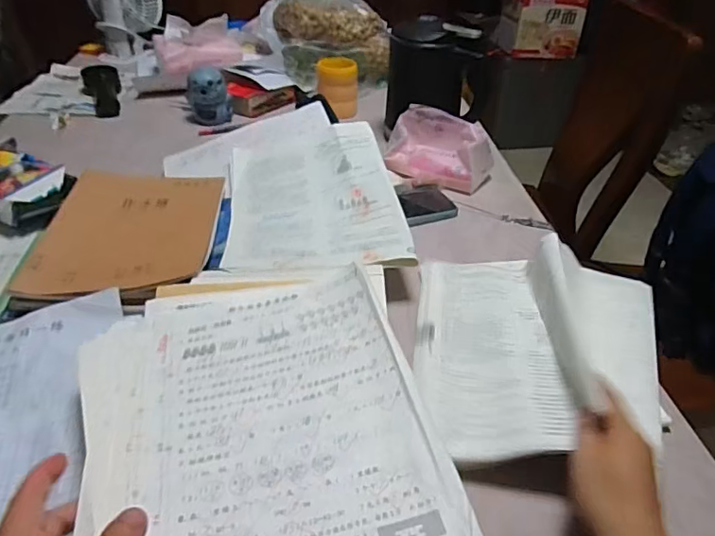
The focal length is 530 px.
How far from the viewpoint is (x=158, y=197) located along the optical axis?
70.2cm

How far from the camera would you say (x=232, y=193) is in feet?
2.408

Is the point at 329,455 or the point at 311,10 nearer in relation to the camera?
the point at 329,455

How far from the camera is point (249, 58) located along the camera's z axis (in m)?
1.119

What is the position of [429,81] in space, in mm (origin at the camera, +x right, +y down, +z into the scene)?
(124, -310, 869)

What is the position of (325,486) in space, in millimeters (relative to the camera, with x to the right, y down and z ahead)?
(-20, 150, 374)

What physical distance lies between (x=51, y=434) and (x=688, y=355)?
0.980 m

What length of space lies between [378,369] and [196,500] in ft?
0.523

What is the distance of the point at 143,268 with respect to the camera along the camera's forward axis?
579mm

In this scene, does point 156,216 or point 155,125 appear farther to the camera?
point 155,125

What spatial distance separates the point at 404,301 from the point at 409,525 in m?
0.293

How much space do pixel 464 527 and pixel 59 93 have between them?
3.563 feet

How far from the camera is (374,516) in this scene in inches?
14.05

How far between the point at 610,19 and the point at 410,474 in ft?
3.854

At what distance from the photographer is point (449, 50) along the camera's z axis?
0.838 metres

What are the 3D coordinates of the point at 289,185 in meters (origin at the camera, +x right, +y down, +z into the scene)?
(-0.086, -0.110, 0.723)

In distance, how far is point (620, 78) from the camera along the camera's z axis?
108.3 centimetres

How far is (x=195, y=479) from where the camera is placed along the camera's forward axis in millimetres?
378

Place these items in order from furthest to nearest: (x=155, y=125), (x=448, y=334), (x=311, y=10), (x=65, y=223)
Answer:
1. (x=311, y=10)
2. (x=155, y=125)
3. (x=65, y=223)
4. (x=448, y=334)

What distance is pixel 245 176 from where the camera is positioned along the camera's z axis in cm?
74.9

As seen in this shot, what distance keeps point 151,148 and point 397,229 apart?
516 millimetres

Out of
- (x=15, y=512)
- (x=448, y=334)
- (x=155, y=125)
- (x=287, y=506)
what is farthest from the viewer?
(x=155, y=125)

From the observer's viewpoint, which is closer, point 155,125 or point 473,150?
point 473,150
